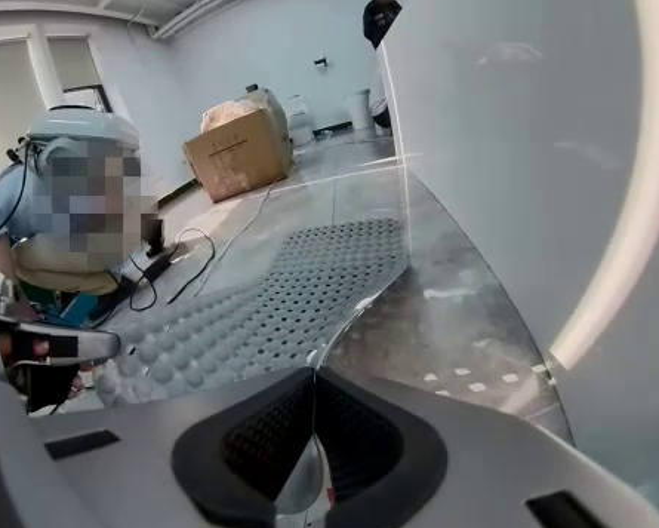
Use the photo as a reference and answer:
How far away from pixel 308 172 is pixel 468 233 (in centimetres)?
107.8

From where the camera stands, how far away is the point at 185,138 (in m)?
2.738

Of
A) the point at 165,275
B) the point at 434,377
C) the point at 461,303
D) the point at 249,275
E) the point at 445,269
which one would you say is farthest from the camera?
the point at 165,275

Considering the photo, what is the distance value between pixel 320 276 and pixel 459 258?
30.5cm

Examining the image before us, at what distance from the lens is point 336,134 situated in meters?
2.740

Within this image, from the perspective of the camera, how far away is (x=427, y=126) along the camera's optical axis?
1.878 ft

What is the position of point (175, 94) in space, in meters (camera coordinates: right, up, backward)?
(-2.346, 2.633, -2.471)

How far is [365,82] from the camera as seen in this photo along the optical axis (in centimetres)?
271.4

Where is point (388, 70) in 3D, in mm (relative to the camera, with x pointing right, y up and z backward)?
(261, 804, -745)

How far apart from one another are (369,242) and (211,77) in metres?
4.066

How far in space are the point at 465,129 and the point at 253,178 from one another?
1.278 metres

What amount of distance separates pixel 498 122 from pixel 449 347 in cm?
34.8

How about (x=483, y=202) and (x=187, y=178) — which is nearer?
(x=483, y=202)

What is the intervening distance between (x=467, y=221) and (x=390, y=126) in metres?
1.612

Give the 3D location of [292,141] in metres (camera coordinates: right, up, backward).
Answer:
(-0.493, 1.682, -2.802)

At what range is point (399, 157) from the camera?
1070mm

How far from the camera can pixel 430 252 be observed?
1.578ft

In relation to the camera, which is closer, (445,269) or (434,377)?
(434,377)

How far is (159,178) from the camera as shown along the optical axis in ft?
7.478

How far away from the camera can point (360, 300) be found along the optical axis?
42.0cm

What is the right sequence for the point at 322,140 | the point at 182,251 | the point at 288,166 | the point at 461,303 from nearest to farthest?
the point at 461,303 → the point at 182,251 → the point at 288,166 → the point at 322,140

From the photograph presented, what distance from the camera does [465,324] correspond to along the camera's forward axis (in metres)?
0.328

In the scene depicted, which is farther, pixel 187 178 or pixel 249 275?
pixel 187 178
